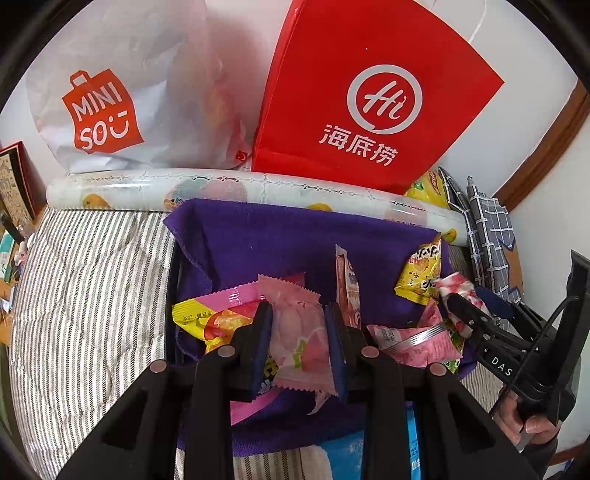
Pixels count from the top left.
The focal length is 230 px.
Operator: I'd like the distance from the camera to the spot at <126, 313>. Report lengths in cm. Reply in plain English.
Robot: 15.3 centimeters.
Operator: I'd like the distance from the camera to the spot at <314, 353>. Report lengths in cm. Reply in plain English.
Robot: 10.7 centimeters.
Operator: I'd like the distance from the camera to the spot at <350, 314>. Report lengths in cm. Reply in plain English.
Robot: 18.7 centimeters.
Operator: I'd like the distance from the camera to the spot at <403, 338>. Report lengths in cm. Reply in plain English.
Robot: 17.7 centimeters.
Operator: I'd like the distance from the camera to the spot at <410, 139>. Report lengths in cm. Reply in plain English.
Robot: 22.2 centimeters.
